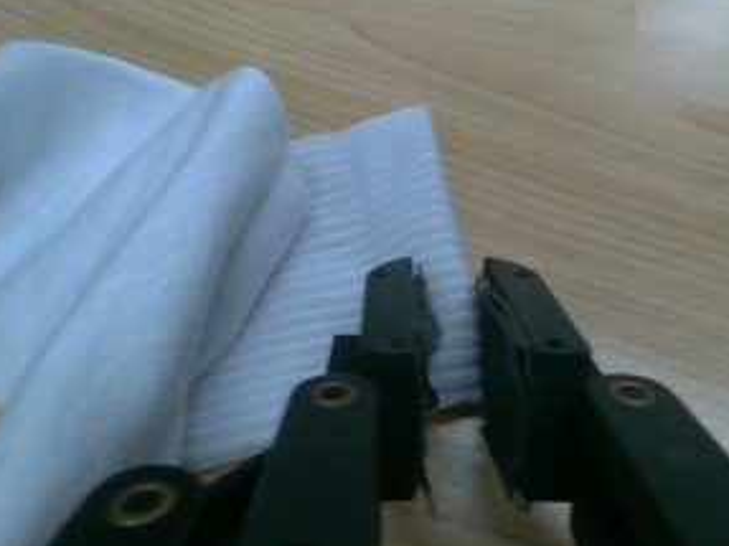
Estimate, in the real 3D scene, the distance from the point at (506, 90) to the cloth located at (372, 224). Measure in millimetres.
55
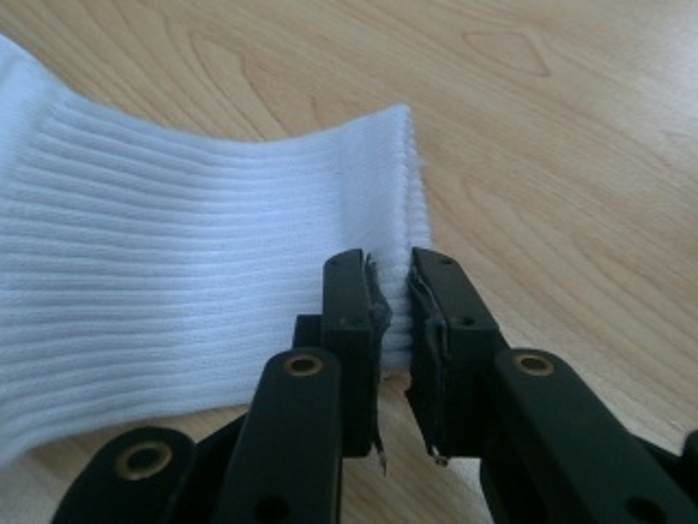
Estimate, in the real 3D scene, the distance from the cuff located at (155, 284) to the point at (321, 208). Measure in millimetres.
46
